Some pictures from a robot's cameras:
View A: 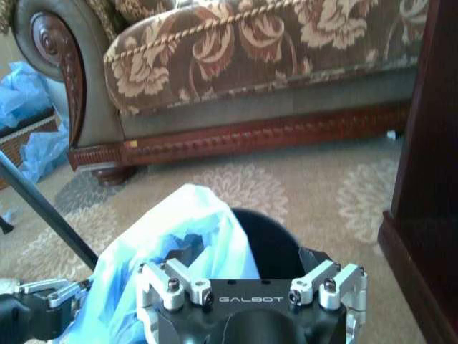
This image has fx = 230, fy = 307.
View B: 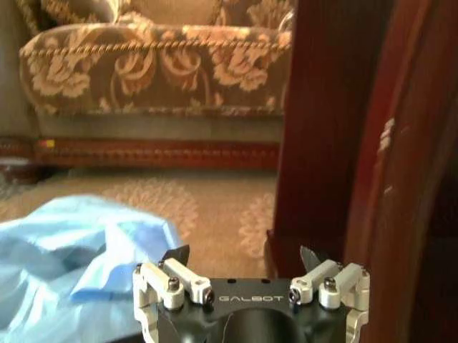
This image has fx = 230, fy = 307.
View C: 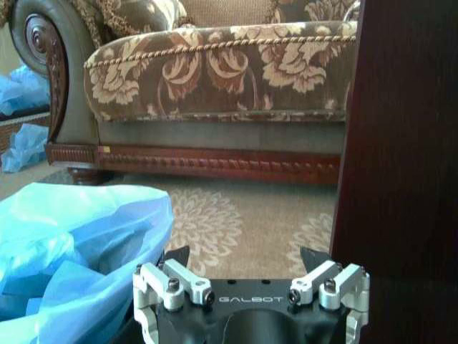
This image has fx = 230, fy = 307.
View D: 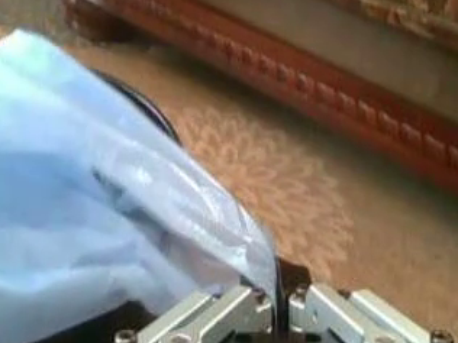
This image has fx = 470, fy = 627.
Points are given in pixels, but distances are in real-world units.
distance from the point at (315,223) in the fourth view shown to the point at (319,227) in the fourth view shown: 0.010 m.
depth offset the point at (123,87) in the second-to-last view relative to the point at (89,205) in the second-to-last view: 0.548 m.
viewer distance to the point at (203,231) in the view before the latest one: 0.792 m.
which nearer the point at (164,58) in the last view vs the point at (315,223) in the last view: The point at (315,223) in the last view.
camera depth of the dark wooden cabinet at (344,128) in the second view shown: 0.576 m.
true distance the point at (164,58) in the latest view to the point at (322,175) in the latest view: 0.471 m.
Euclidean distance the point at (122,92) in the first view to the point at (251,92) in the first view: 0.433 m.
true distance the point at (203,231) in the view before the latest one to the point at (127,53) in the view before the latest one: 0.520 m.
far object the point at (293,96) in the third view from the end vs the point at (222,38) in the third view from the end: The point at (222,38) in the third view from the end.
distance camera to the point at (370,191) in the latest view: 0.889 m.
